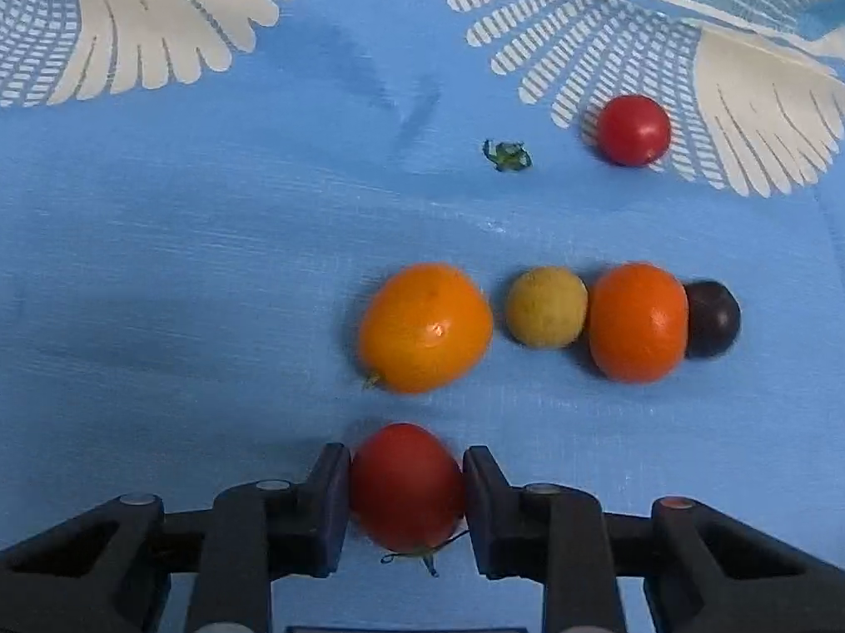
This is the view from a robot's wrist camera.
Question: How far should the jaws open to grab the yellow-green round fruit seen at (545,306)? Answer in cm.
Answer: Around 2.7 cm across.

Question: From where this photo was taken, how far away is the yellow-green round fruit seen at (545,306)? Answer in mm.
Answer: It's roughly 193 mm from the lens.

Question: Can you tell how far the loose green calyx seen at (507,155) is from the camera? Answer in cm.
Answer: Roughly 23.3 cm.

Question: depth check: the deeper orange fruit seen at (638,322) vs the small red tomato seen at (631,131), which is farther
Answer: The small red tomato is further.

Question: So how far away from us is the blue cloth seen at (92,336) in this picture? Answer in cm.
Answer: Roughly 18.3 cm.

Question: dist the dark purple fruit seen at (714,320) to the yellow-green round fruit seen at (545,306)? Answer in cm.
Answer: Around 6.2 cm, point to point.

